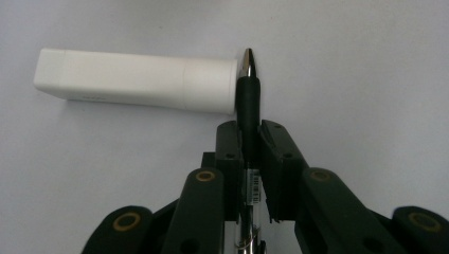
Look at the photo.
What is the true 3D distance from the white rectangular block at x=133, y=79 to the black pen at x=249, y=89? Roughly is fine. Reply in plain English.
Measured point to point, the white rectangular block at x=133, y=79 and the black pen at x=249, y=89 are 0.05 m apart.
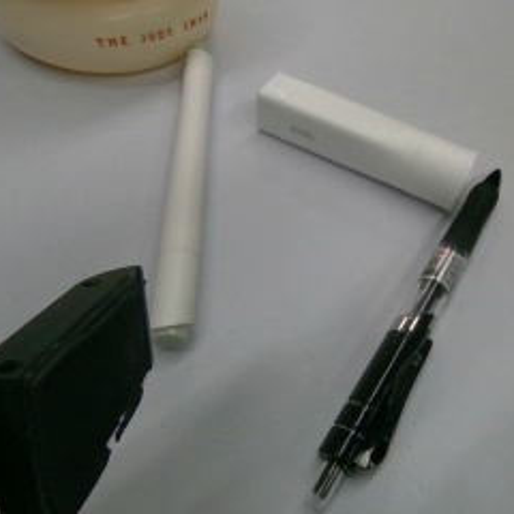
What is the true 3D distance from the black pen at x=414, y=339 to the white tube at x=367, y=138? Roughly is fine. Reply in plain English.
Measured point to point, the black pen at x=414, y=339 and the white tube at x=367, y=138 are 0.08 m apart.
